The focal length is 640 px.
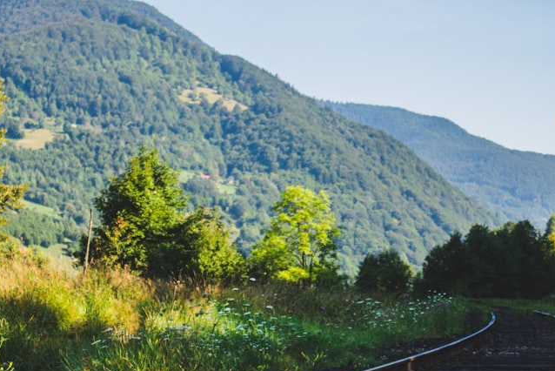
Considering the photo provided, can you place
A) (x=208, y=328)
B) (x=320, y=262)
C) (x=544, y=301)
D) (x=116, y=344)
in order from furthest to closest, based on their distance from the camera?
(x=320, y=262) > (x=544, y=301) > (x=208, y=328) > (x=116, y=344)

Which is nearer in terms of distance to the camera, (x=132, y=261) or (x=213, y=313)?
(x=213, y=313)

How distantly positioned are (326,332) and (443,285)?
62946 mm

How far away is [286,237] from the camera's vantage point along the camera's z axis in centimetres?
6235

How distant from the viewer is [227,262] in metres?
58.7

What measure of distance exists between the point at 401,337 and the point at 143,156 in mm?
37511

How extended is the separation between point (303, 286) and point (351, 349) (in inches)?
196

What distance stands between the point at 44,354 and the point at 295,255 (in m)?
55.2

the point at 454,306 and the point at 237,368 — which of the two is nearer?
the point at 237,368

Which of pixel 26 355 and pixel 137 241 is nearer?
pixel 26 355

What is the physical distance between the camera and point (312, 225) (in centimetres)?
6206

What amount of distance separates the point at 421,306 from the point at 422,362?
424 inches

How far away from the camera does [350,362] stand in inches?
344

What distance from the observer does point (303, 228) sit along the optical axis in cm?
6222

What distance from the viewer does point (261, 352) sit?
25.7ft

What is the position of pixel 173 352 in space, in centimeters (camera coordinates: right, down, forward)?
(-107, 174, 682)

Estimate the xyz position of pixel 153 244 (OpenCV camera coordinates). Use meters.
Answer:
(-8.07, 3.89, 43.53)

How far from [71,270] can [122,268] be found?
5.68 feet

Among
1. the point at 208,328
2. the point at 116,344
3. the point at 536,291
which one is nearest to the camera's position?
the point at 116,344

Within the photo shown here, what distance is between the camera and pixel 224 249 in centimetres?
6312

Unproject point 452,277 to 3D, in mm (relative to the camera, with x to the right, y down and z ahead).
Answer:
(19591, 10271, 70042)

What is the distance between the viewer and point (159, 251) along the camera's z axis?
40329mm

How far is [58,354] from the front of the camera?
7.24 metres
